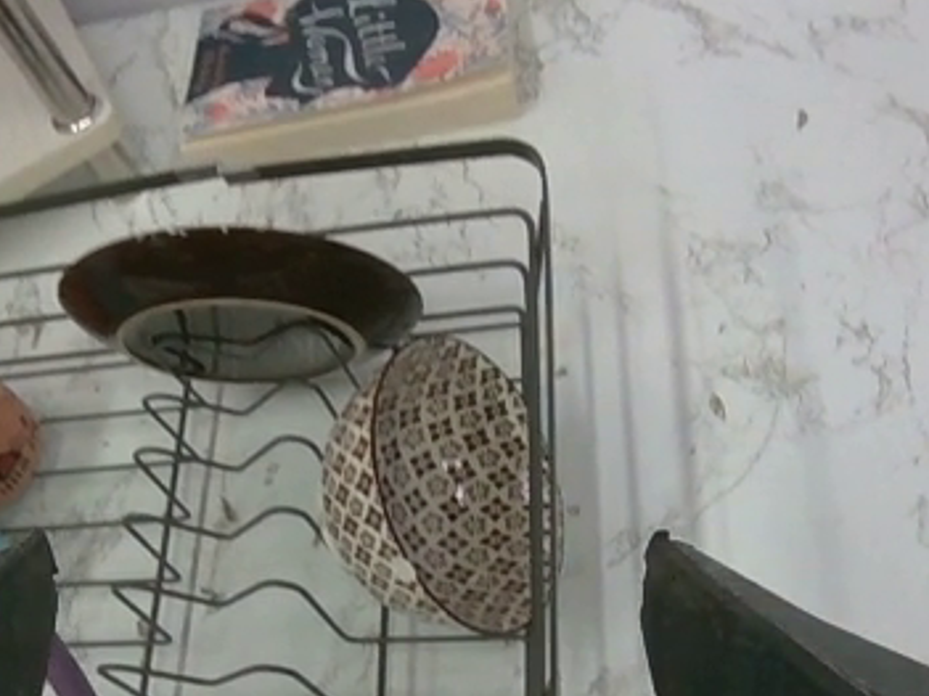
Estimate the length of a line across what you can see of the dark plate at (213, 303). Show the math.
Physical span ≈ 15.4 cm
Edges: (62, 304), (422, 304)
Span in the image = 422 - 62 = 360 px
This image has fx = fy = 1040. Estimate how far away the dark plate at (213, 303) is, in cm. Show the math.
Distance = focal length · physical span / span in the image = 1040 · 15.4 / 360 = 44.5 cm
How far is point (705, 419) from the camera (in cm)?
46.5
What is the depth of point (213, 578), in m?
0.495
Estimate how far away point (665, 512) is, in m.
0.449
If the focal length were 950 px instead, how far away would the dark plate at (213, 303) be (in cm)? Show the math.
Distance = focal length · physical span / span in the image = 950 · 15.4 / 360 = 40.6 cm
